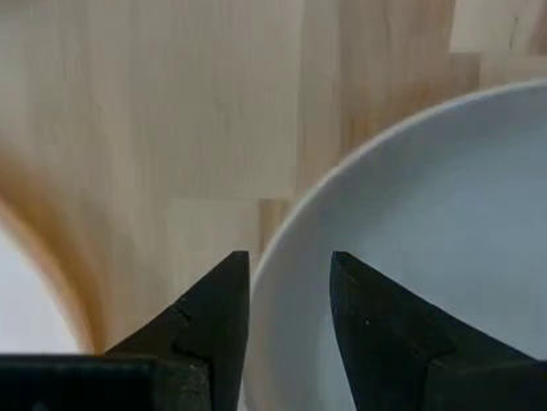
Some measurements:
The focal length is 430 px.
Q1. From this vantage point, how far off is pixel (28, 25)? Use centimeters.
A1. 12.8 cm.

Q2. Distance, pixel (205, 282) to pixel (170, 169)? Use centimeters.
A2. 6.7 cm.

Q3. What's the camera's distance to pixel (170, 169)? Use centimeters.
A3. 14.2 cm.

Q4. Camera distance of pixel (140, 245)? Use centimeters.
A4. 15.1 cm.

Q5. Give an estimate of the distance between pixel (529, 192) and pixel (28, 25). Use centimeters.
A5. 16.8 cm.

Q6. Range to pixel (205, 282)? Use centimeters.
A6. 8.4 cm.

